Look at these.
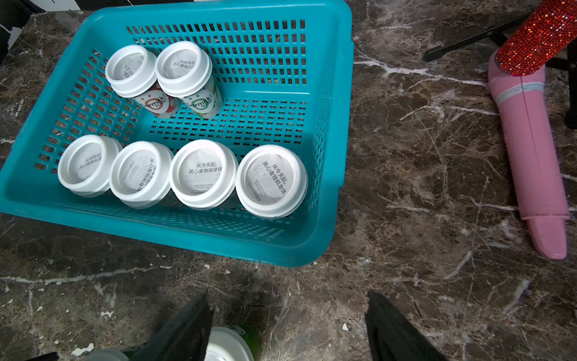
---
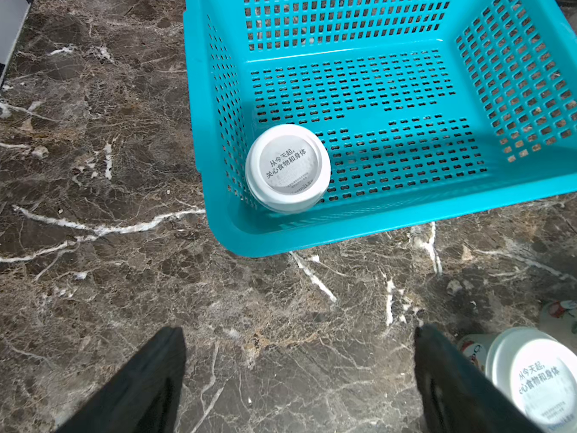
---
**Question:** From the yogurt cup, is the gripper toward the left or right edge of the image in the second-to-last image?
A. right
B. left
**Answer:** A

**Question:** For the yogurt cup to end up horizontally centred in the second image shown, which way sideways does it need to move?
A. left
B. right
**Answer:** A

